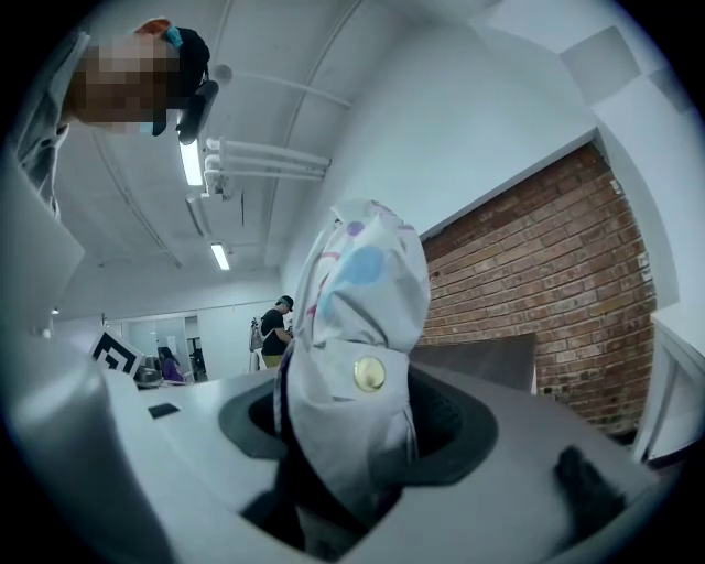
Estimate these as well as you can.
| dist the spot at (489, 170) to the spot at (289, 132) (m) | 2.006 |
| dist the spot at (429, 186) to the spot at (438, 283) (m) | 0.576 |
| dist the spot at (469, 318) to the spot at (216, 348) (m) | 5.142 |
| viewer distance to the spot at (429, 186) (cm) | 80.7 |
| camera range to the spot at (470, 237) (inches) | 30.8 |
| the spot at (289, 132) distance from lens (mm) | 1424 |
